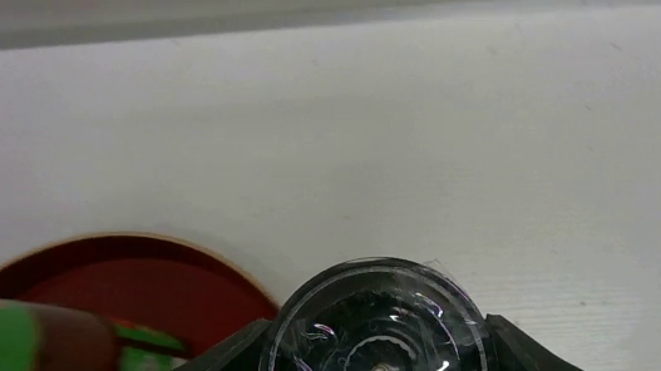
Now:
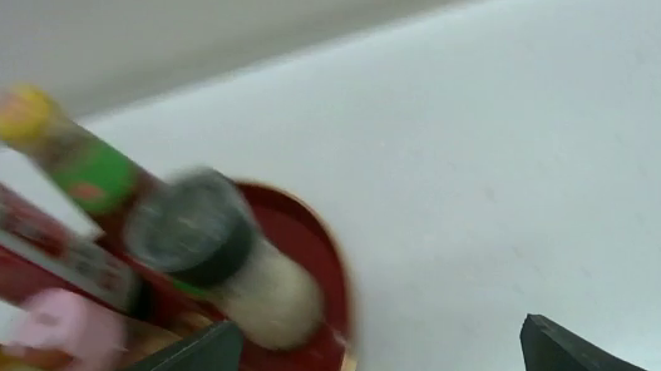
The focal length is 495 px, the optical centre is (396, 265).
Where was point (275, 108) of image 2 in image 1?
[231, 108]
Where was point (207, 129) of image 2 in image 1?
[133, 117]
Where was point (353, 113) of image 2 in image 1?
[339, 147]
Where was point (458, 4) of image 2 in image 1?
[495, 1]
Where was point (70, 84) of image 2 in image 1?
out of view
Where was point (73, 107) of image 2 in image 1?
out of view
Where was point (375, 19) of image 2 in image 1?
out of view
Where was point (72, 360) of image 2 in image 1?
out of view
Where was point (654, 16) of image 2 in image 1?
out of view
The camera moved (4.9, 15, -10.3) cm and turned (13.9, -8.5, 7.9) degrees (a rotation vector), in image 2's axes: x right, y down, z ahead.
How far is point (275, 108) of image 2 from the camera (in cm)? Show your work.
Match in image 1: (231, 108)
Lens distortion: small
Corrected for the turn = (231, 108) rotated by (-13.9, 8.5, -7.9) degrees = (304, 253)
Parallax in y = 253 - 108 = 145 px
Pixels from centre = 253 - 265 = -12 px
Depth = (focal length * move down - pixels from centre * move ahead) / parallax = (495 * 15 - (-12) * (-10.3)) / 145 = (7425 - 123.6) / 145 = 7301.4 / 145 = 50.4 cm
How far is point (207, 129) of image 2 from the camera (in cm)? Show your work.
Match in image 1: (133, 117)
Lens distortion: small
Corrected for the turn = (133, 117) rotated by (-13.9, 8.5, -7.9) degrees = (220, 275)
Parallax in y = 275 - 129 = 146 px
Pixels from centre = 275 - 265 = 10 px
Depth = (focal length * move down - pixels from centre * move ahead) / parallax = (495 * 15 - 10 * (-10.3)) / 146 = (7425 - (-103)) / 146 = 7528 / 146 = 51.6 cm
